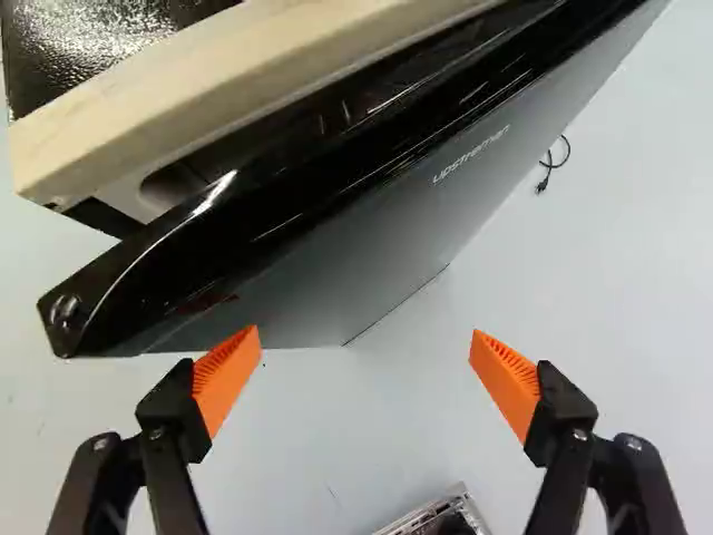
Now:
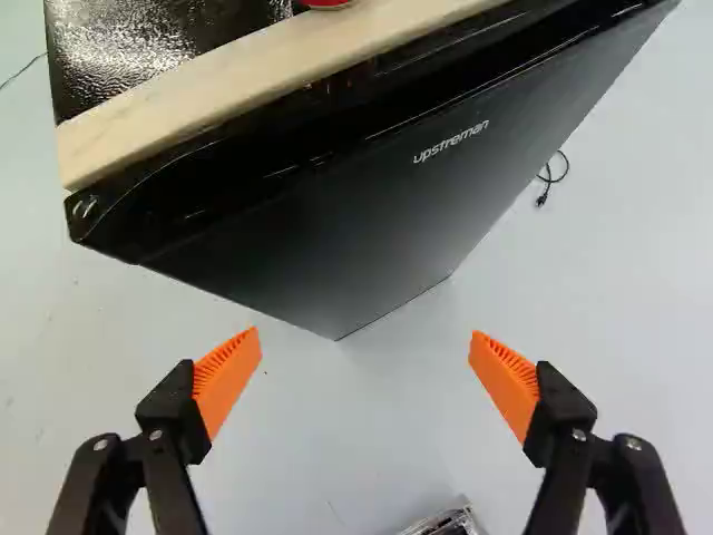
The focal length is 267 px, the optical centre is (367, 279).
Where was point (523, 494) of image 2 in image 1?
[520, 480]
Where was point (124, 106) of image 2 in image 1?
[78, 101]
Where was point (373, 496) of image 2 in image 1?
[373, 484]
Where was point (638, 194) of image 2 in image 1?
[641, 179]
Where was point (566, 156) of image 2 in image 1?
[568, 140]
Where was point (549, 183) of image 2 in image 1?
[550, 168]
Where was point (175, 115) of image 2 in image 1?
[133, 108]
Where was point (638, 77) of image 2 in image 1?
[642, 57]
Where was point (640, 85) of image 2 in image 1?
[643, 65]
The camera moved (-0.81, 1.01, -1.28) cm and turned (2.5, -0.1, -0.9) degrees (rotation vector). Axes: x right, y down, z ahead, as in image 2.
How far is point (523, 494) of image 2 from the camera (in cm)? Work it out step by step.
In image 1: (520, 480)
Lens distortion: small
Without the rotation = (520, 480) rotated by (-2.5, 0.1, 0.9) degrees = (523, 502)
Parallax in y = 502 - 494 = 8 px, too small to triangulate
Estimated depth ≈ 74.5 cm
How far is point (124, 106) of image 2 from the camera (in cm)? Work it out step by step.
In image 1: (78, 101)
Lens distortion: too large to triangulate
Estimated depth ≈ 15.0 cm
